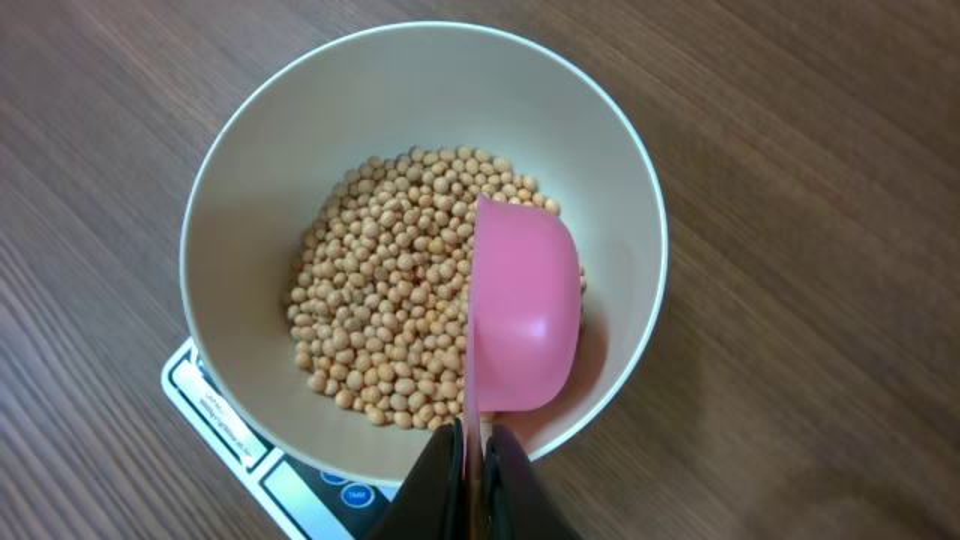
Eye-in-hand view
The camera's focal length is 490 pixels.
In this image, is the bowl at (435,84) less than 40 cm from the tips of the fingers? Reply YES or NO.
YES
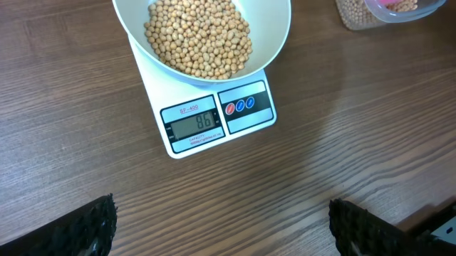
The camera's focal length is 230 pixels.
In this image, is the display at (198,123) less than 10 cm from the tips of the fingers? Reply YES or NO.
NO
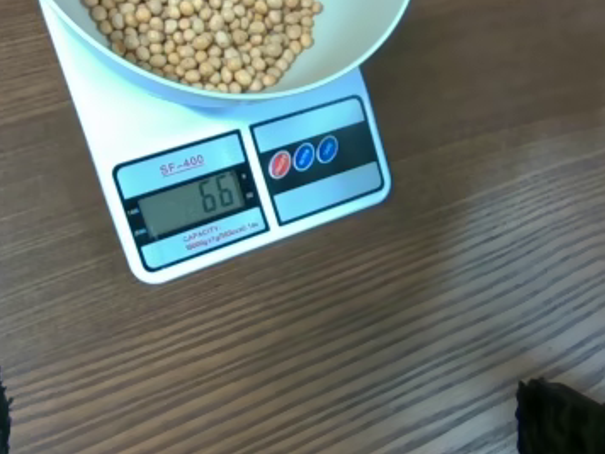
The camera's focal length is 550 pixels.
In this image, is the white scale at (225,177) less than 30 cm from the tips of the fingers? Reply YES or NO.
YES
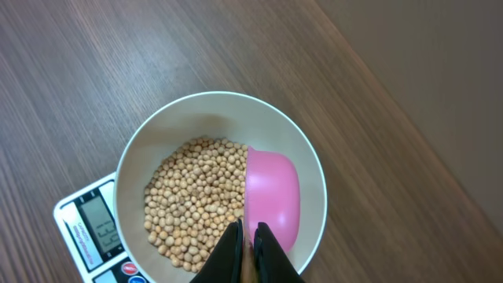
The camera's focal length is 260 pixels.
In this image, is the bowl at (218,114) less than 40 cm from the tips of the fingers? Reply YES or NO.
YES
